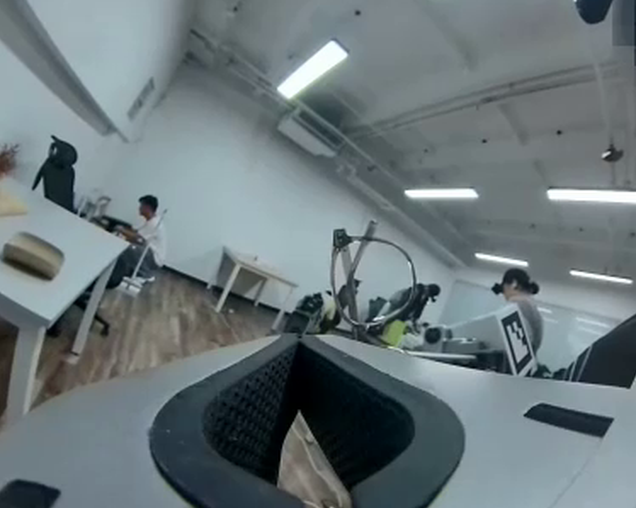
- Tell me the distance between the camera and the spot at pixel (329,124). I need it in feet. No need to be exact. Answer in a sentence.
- From the viewpoint of this photo, the spot at pixel (329,124) is 11 ft away.
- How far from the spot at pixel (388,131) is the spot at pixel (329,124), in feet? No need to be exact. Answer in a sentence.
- As the crow flies, the spot at pixel (329,124) to the spot at pixel (388,131) is 3 ft.
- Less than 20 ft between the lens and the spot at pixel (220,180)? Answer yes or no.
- Yes.
